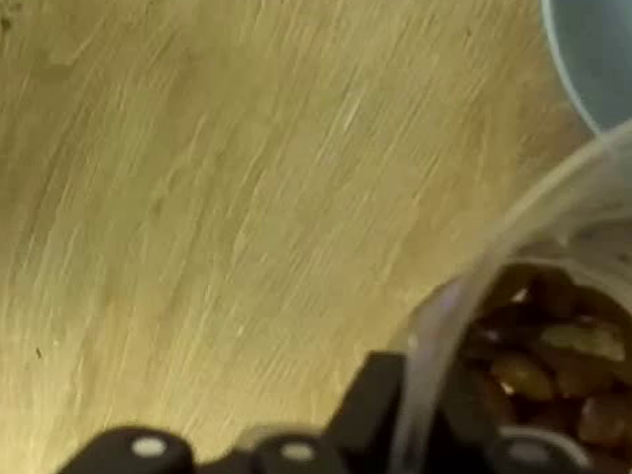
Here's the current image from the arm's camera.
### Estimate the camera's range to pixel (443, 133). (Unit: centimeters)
37.2 cm

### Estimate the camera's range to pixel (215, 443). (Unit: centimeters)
46.1 cm

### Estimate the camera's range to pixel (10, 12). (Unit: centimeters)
35.2 cm

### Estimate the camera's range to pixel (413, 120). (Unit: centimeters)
37.0 cm

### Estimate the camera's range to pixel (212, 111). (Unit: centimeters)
37.0 cm

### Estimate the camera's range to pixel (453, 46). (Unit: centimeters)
35.4 cm

